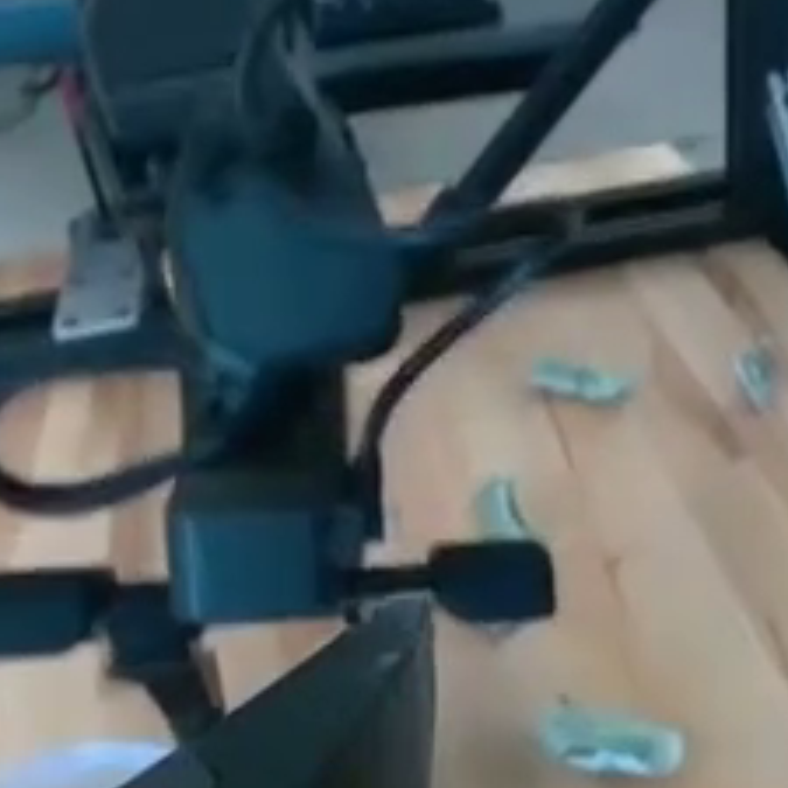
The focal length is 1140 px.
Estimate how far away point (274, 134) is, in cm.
30.3
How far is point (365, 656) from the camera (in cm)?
9.1
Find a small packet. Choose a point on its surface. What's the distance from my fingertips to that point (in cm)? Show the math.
Where the fingertips would meet: pixel (654, 651), depth ≈ 11.0 cm
Small packet: pixel (614, 744), depth ≈ 40.8 cm
Ahead = object depth - fingertip depth = 40.8 - 11.0 = 29.8 cm
Right of the fingertips ≈ 1.3 cm
Down from the fingertips ≈ 8.6 cm
Total distance = sqrt(ahead^2 + right^2 + down^2) = sqrt(29.8^2 + 1.3^2 + 8.6^2) = 31.0 cm
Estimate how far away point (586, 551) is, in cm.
50.3
